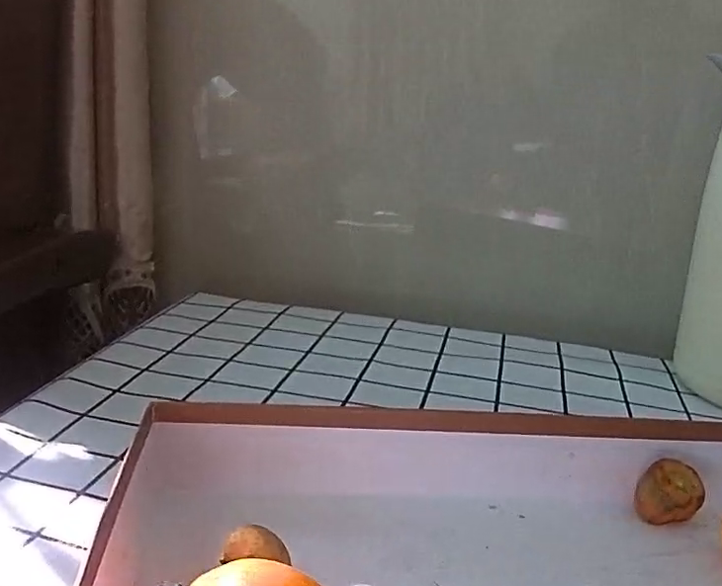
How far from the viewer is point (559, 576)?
0.292 meters

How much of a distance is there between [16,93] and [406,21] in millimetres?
337

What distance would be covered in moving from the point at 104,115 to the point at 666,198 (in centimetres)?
50.5

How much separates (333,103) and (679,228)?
12.66 inches

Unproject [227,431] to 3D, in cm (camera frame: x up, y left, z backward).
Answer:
(-6.3, 6.0, -32.9)

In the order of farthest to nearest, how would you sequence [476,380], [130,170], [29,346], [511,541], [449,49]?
[130,170]
[449,49]
[29,346]
[476,380]
[511,541]

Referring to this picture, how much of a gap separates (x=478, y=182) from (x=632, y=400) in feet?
0.777

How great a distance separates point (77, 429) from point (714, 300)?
1.441 ft

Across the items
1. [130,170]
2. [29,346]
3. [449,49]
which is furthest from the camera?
[130,170]

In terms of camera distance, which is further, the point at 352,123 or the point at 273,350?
the point at 352,123

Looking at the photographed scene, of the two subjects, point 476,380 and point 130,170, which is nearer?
point 476,380

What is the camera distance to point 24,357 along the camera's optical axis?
0.564m

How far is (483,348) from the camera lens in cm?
58.6

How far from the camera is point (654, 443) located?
354mm

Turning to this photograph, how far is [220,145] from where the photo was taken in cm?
68.3

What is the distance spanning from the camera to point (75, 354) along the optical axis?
0.659m

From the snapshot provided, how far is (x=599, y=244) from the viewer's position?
62.7cm

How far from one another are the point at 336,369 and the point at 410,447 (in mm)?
181

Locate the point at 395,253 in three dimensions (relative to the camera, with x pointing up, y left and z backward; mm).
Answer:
(36, -31, -670)

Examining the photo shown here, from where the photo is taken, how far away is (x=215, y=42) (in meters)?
0.661

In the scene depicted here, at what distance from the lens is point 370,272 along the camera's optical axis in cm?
67.9

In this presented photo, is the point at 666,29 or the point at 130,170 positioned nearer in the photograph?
the point at 666,29

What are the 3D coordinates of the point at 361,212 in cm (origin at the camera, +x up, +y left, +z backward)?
(7.3, -0.1, -66.9)
